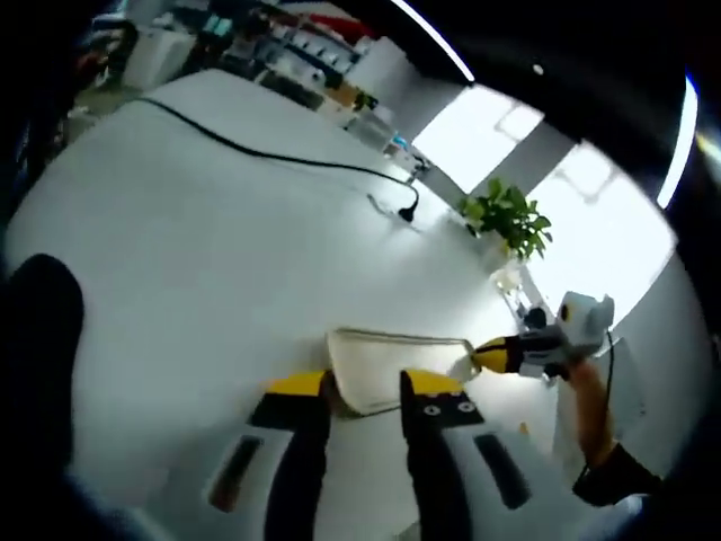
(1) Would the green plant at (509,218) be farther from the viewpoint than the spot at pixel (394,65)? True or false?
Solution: false
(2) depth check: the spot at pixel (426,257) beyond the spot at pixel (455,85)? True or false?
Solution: false
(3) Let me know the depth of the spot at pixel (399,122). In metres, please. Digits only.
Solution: 4.02
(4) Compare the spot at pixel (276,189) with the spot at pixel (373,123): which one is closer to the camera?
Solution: spot at pixel (276,189)
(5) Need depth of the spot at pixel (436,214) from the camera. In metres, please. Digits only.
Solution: 0.81
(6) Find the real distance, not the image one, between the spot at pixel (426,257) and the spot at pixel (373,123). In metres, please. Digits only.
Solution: 2.45
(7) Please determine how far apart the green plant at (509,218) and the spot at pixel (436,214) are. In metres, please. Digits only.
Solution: 0.36
